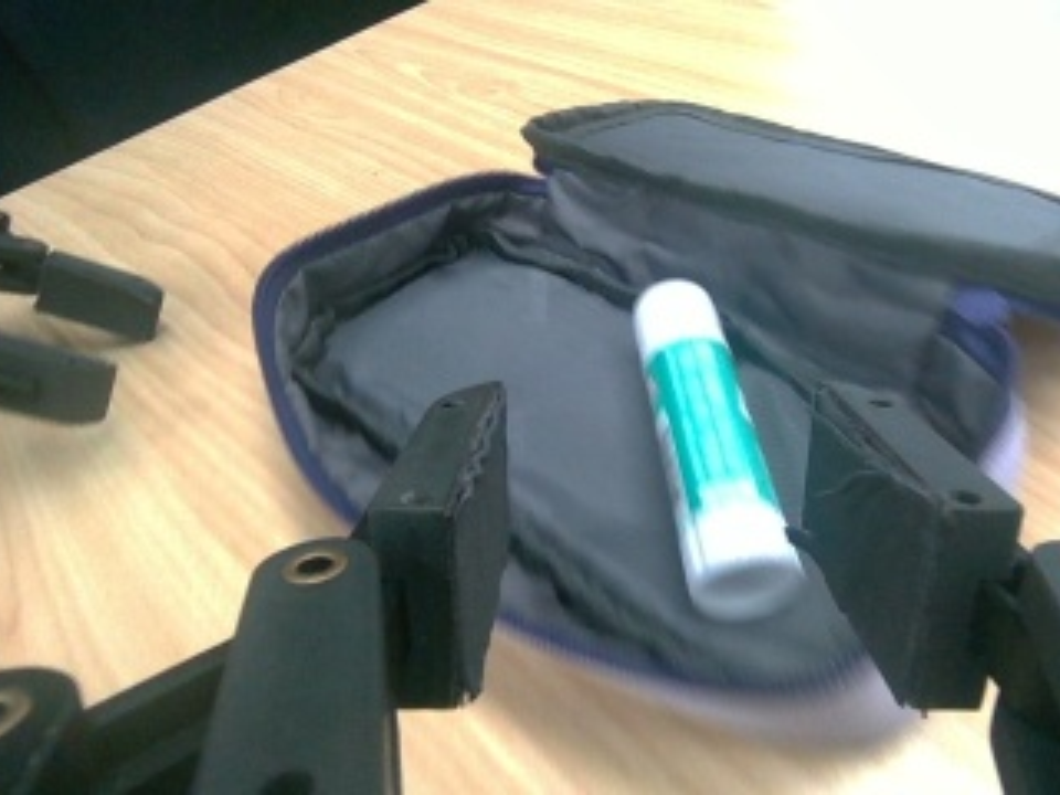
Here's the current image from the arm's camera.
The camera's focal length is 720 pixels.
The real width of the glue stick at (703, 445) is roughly 2.5 cm.
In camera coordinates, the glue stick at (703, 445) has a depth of 17.8 cm.
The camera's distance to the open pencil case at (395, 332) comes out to 24.8 cm.
